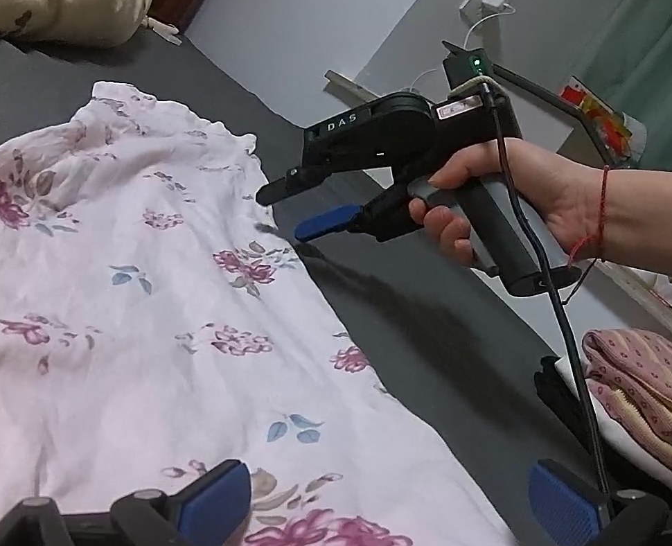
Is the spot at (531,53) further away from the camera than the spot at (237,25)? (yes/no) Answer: no
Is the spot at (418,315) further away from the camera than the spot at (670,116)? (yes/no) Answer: no
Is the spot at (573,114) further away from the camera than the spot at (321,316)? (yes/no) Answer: yes
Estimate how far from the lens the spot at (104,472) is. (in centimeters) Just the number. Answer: 12
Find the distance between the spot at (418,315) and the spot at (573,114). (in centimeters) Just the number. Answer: 41
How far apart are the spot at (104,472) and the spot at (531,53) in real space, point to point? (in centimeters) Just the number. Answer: 137
